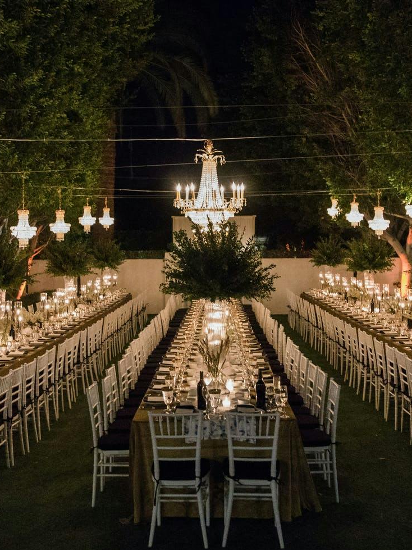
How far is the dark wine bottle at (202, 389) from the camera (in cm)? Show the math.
Endpoints: (200, 371), (202, 411)
True span ≈ 34.4 cm
Span in the image = √((202 - 200)² + (411 - 371)²) = 40 px
Focal length ≈ 700 px
Distance = focal length · true span / span in the image = 700 · 34.4 / 40 = 602.0 cm
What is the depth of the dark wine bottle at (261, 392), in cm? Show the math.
Endpoints: (259, 369), (261, 409)
True span ≈ 34.5 cm
Span in the image = √((261 - 259)² + (409 - 369)²) = 40 px
Distance = focal length · true span / span in the image = 700 · 34.5 / 40 = 603.8 cm
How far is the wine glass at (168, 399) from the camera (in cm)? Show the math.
Endpoints: (166, 385), (171, 412)
True span ≈ 23.1 cm
Span in the image = √((171 - 166)² + (412 - 385)²) = 27 px
Distance = focal length · true span / span in the image = 700 · 23.1 / 27 = 598.9 cm
